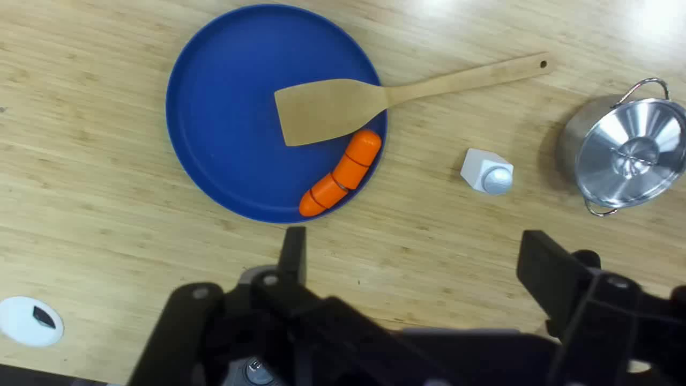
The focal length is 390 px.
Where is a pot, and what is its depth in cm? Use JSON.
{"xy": [621, 152], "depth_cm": 41.2}
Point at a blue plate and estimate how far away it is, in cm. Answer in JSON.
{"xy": [230, 124], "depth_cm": 45.7}
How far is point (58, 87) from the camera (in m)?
0.441
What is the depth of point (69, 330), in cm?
58.8
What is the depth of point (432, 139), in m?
0.469
